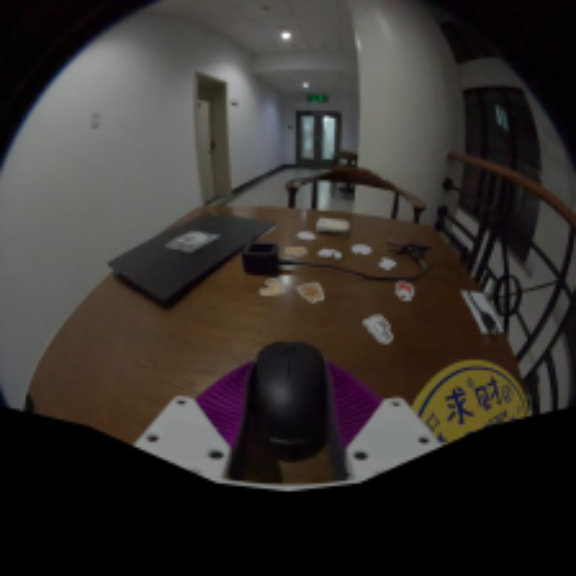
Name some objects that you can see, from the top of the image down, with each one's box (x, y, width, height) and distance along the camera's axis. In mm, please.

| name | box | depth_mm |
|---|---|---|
| wooden chair | [285, 165, 142, 56] | 1107 |
| black laptop | [108, 213, 167, 96] | 346 |
| white small box | [316, 219, 34, 15] | 459 |
| black square box | [242, 242, 36, 33] | 327 |
| small paper sticker | [378, 257, 18, 13] | 365 |
| small paper sticker | [260, 278, 25, 18] | 313 |
| small paper sticker | [396, 280, 18, 21] | 300 |
| small paper sticker | [296, 283, 28, 20] | 304 |
| small paper sticker | [363, 314, 30, 31] | 246 |

